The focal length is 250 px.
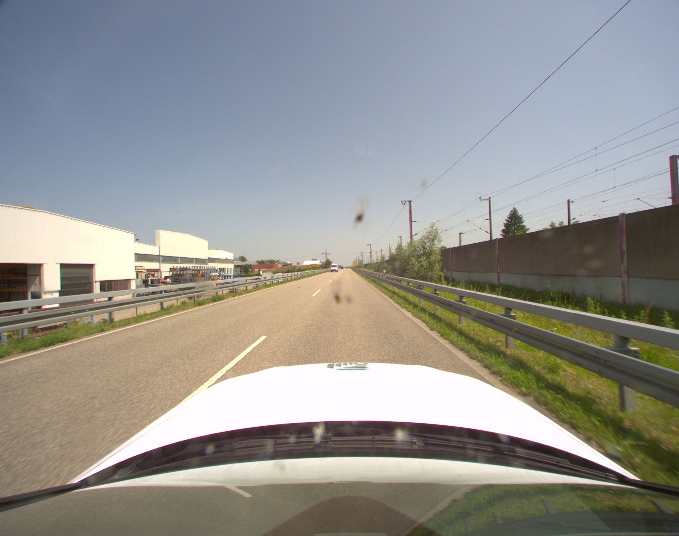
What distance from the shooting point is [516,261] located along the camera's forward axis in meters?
14.8

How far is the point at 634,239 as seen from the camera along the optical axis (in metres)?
8.72

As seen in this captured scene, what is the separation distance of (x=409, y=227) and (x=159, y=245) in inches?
1928

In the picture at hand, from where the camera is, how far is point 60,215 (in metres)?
24.0

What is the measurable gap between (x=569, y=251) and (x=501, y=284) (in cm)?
414

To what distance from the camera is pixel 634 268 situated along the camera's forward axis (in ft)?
28.6

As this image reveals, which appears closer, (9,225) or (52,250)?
(9,225)

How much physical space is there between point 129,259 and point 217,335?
36.0 meters

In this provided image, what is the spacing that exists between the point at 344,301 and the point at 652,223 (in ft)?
35.1

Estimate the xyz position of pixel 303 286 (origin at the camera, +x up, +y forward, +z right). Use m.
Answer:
(-1.55, 20.27, -3.27)

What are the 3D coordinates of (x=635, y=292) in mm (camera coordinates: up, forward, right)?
(-870, 8753, 10023)

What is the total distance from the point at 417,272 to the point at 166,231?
182 ft

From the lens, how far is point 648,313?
25.0ft

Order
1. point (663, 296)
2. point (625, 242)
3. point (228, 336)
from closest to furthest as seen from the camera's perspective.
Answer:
point (228, 336), point (663, 296), point (625, 242)

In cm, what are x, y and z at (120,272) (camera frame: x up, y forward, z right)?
(-74, 3060, -2699)

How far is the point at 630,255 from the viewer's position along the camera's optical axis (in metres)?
8.83

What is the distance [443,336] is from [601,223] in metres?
9.54

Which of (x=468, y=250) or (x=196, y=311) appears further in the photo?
(x=468, y=250)

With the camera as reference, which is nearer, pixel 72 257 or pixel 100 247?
pixel 72 257

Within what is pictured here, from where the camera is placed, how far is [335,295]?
13308 millimetres

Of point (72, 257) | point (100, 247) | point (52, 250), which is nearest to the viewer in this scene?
point (52, 250)

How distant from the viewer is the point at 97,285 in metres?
27.6

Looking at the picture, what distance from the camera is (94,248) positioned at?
2728 cm
